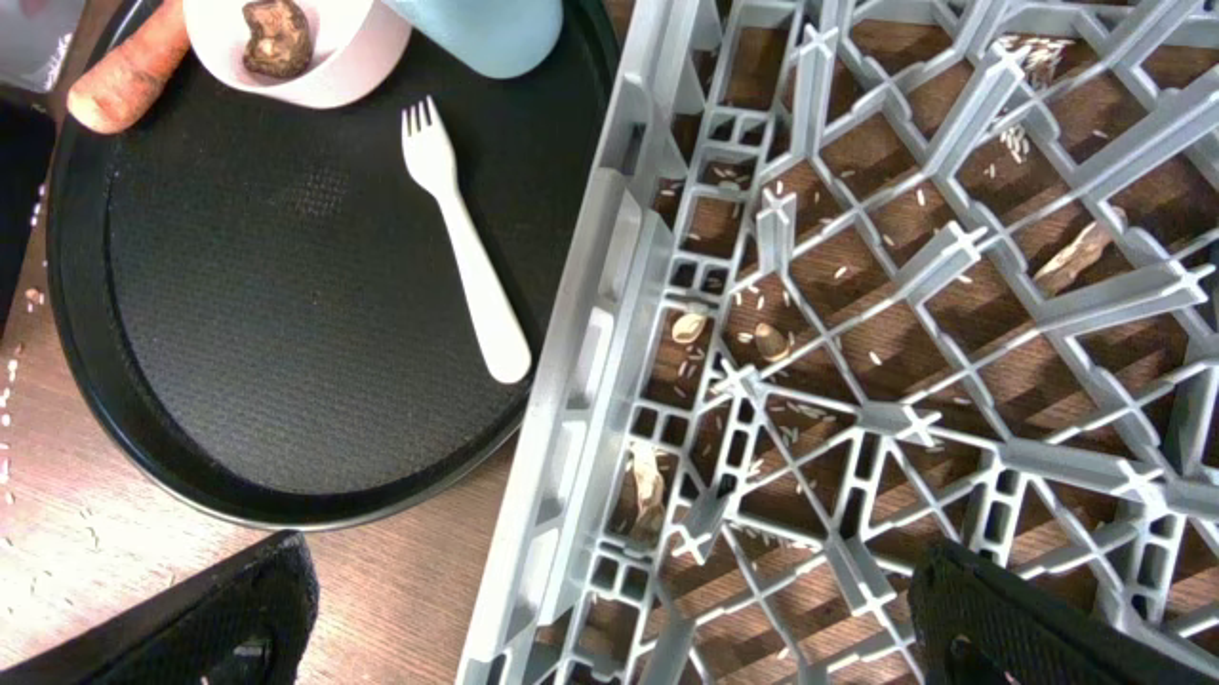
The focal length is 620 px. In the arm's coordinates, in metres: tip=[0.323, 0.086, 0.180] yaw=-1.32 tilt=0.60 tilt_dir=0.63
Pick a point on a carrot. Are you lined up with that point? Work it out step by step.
Carrot: pixel (117, 92)
Where the gripper would land, going straight down: (706, 475)
Error right in the picture ≈ -0.337 m
Error up in the picture ≈ 0.209 m
Picture right, in the arm's axes = (cos(yaw), sin(yaw)) = (cos(-1.32), sin(-1.32)) = (0.248, -0.969)
Picture up, in the arm's axes = (-sin(yaw), cos(yaw)) = (0.969, 0.248)
Move = error right · picture right + error up · picture up = -0.337 · (0.248, -0.969) + 0.209 · (0.969, 0.248) = (0.119, 0.378) m
Goal = tip + move = (0.323, 0.086) + (0.119, 0.378) = (0.442, 0.464) m
Distance to move = √(0.119² + 0.378²) = 0.396 m
Lined up (within 0.02 m)? 0.396 ≥ 0.02, so no
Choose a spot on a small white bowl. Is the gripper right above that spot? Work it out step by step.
Small white bowl: pixel (362, 31)
Where the gripper would land, going straight down: (706, 475)
Error right in the picture ≈ -0.159 m
Error up in the picture ≈ 0.207 m
Picture right, in the arm's axes = (cos(yaw), sin(yaw)) = (cos(-1.32), sin(-1.32)) = (0.248, -0.969)
Picture up, in the arm's axes = (-sin(yaw), cos(yaw)) = (0.969, 0.248)
Move = error right · picture right + error up · picture up = -0.159 · (0.248, -0.969) + 0.207 · (0.969, 0.248) = (0.161, 0.205) m
Goal = tip + move = (0.323, 0.086) + (0.161, 0.205) = (0.484, 0.291) m
Distance to move = √(0.161² + 0.205²) = 0.261 m
Lined up (within 0.02 m)? 0.261 ≥ 0.02, so no
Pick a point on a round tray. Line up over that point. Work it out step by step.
Round tray: pixel (290, 389)
Where the gripper would land, going straight down: (706, 475)
Error right in the picture ≈ -0.223 m
Error up in the picture ≈ 0.037 m
Picture right, in the arm's axes = (cos(yaw), sin(yaw)) = (cos(-1.32), sin(-1.32)) = (0.248, -0.969)
Picture up, in the arm's axes = (-sin(yaw), cos(yaw)) = (0.969, 0.248)
Move = error right · picture right + error up · picture up = -0.223 · (0.248, -0.969) + 0.037 · (0.969, 0.248) = (-0.019, 0.225) m
Goal = tip + move = (0.323, 0.086) + (-0.019, 0.225) = (0.304, 0.311) m
Distance to move = √((-0.019)² + 0.225²) = 0.226 m
Lined up before moving (within 0.02 m)? 0.226 ≥ 0.02, so no
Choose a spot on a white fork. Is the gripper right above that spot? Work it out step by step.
White fork: pixel (425, 139)
Where the gripper would land, going straight down: (706, 475)
Error right in the picture ≈ -0.140 m
Error up in the picture ≈ 0.164 m
Picture right, in the arm's axes = (cos(yaw), sin(yaw)) = (cos(-1.32), sin(-1.32)) = (0.248, -0.969)
Picture up, in the arm's axes = (-sin(yaw), cos(yaw)) = (0.969, 0.248)
Move = error right · picture right + error up · picture up = -0.140 · (0.248, -0.969) + 0.164 · (0.969, 0.248) = (0.124, 0.176) m
Goal = tip + move = (0.323, 0.086) + (0.124, 0.176) = (0.447, 0.262) m
Distance to move = √(0.124² + 0.176²) = 0.215 m
Lined up (within 0.02 m)? 0.215 ≥ 0.02, so no
